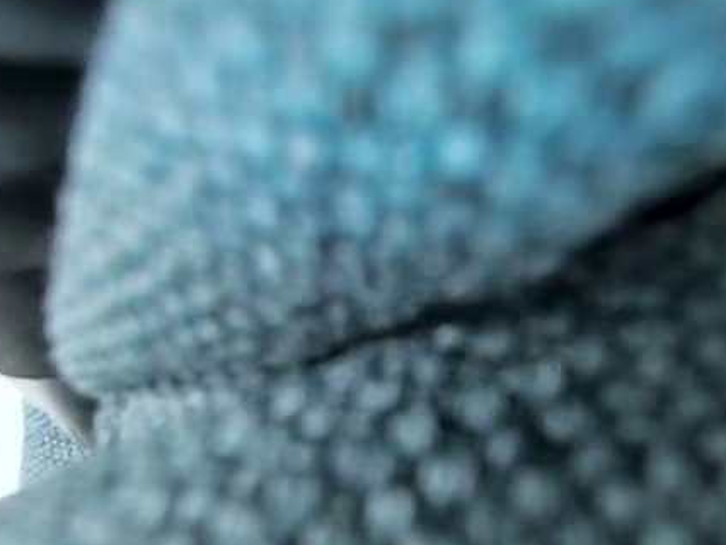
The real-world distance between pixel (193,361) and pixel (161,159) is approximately 34 mm.
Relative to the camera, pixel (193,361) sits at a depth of 64 mm.
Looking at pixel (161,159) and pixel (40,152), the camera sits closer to pixel (161,159).
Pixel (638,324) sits 28 mm from the camera.
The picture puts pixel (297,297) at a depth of 44 mm.
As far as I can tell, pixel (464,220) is 31 mm from the camera.
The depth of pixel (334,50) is 29 mm.
